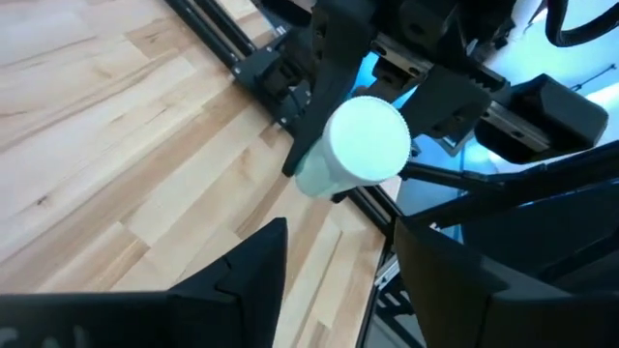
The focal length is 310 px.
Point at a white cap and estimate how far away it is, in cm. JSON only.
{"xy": [366, 135], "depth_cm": 8.9}
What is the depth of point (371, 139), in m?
0.090
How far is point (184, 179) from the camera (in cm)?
39.1
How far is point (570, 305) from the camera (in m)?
0.042
